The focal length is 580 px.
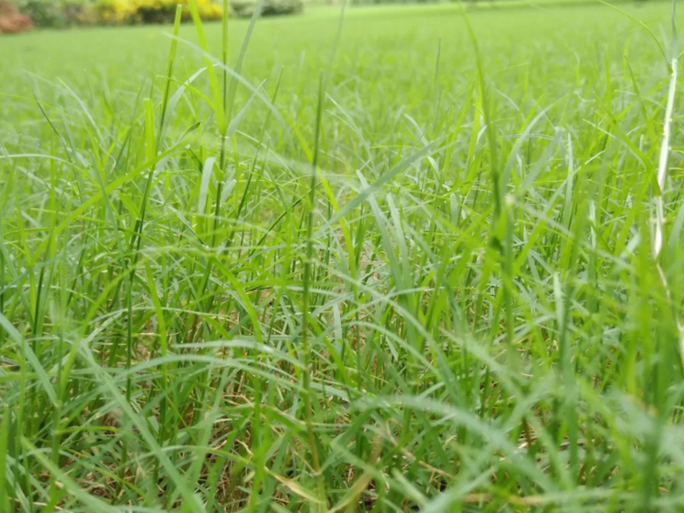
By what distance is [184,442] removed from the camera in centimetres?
82

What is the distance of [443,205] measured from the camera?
3.84 feet

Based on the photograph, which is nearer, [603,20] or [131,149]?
[131,149]

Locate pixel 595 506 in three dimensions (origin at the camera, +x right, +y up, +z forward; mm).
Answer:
(217, -213, 492)

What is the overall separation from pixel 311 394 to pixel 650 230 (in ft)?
1.42

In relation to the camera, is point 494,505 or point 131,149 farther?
point 131,149

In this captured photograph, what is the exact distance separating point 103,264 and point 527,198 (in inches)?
33.2

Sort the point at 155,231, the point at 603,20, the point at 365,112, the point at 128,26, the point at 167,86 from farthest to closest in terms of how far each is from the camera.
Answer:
1. the point at 128,26
2. the point at 603,20
3. the point at 365,112
4. the point at 155,231
5. the point at 167,86

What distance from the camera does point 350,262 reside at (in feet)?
2.68

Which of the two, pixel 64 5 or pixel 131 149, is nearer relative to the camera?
pixel 131 149

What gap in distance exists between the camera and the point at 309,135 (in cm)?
225

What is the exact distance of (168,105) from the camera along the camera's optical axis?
0.96m

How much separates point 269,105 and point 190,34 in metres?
11.6

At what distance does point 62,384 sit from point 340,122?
2.25 metres

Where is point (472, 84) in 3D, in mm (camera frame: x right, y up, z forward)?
(239, 314, 1056)

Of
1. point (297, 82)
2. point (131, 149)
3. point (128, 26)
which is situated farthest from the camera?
point (128, 26)

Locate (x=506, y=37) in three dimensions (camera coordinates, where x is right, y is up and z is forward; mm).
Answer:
(1892, 2522, 6660)

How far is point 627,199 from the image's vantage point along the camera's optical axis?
1189 millimetres

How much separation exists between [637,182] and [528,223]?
1.23ft

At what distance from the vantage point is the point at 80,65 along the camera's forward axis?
20.6 feet

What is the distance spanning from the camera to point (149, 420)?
2.69 feet

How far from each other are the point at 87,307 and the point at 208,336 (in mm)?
254

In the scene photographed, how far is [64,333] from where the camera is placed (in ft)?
2.41
